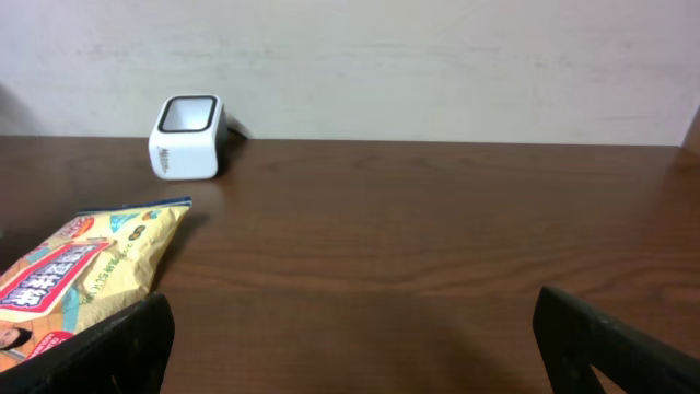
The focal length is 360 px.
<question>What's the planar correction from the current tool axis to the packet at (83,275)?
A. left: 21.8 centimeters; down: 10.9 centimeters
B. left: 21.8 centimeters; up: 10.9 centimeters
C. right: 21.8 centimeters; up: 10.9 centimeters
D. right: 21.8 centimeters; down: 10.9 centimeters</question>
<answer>A.</answer>
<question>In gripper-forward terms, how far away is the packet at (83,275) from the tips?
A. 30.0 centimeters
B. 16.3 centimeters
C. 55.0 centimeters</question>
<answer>B.</answer>
